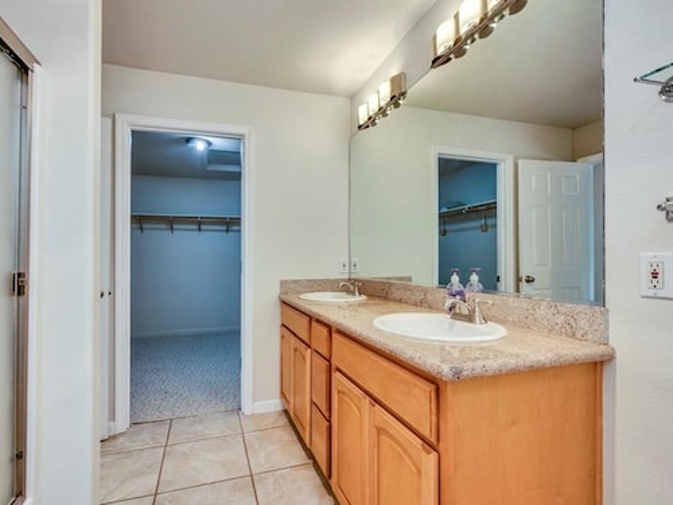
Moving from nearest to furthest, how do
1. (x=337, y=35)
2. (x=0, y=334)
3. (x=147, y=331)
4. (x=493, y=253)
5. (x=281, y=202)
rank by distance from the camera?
(x=0, y=334)
(x=493, y=253)
(x=337, y=35)
(x=281, y=202)
(x=147, y=331)

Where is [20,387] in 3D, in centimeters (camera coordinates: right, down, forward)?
(-104, 45, 99)

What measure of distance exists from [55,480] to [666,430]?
1824mm

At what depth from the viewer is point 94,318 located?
3.61 ft

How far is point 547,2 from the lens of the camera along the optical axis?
1235 millimetres

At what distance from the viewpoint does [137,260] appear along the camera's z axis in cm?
432

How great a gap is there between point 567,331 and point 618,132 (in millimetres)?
602

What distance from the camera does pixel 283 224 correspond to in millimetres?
2419

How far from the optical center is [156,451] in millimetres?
1770

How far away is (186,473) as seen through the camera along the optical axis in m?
1.59

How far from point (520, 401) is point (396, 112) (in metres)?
1.76

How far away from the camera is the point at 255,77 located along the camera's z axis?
229 cm

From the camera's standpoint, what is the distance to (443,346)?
95 cm

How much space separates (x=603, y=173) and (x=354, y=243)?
1.67 m

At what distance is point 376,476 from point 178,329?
4.26 m

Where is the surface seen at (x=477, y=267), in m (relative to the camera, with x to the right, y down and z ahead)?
(0.65, 0.07, 1.59)

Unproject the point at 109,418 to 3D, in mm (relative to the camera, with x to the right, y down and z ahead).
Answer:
(-1448, 1056, 1939)

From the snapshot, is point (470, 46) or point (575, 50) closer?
point (575, 50)

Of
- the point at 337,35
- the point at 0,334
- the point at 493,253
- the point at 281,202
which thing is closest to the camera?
the point at 0,334

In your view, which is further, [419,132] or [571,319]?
[419,132]

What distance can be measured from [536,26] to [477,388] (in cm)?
131

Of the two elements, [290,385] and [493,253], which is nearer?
[493,253]

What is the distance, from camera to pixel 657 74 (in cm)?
90
